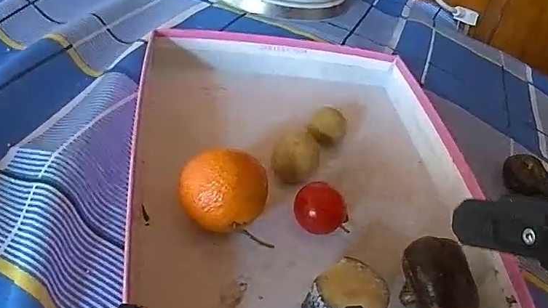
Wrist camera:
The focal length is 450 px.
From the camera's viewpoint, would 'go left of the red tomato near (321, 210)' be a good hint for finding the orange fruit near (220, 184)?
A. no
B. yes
B.
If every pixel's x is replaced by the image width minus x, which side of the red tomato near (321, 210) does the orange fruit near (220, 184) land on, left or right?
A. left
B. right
B.
